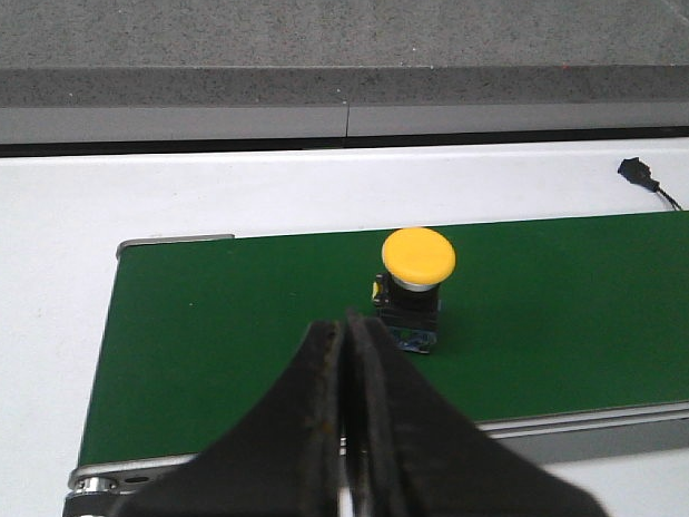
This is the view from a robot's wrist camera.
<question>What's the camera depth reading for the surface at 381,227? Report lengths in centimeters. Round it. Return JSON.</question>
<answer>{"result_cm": 50}</answer>
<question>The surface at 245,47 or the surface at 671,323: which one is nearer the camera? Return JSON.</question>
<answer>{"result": "surface at 671,323"}</answer>
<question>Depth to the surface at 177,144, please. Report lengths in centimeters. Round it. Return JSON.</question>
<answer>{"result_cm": 56}</answer>
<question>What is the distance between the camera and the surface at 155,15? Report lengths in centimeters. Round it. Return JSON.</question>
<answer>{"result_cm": 54}</answer>
